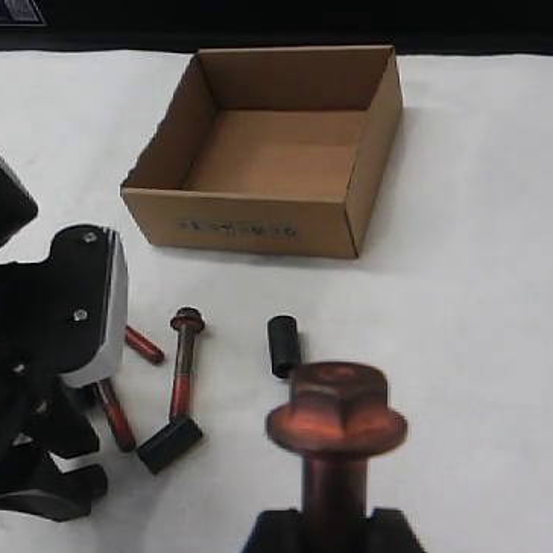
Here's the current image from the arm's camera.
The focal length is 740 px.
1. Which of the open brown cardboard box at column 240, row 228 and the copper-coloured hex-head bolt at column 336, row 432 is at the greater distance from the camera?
The open brown cardboard box.
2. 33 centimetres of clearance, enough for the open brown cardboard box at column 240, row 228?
Yes.
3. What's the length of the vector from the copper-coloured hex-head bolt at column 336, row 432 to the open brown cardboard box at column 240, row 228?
38.4 centimetres.
